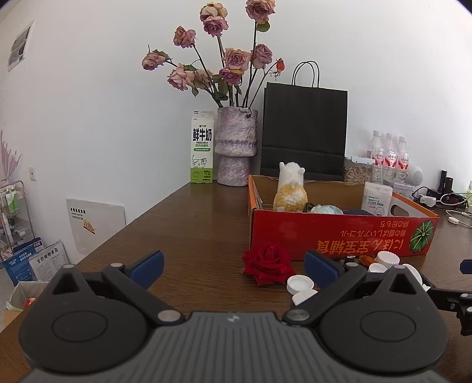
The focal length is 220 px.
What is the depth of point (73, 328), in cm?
4.2
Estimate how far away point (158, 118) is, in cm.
75.5
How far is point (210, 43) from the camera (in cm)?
65.2
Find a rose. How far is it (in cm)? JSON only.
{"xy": [268, 262], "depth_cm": 22.5}
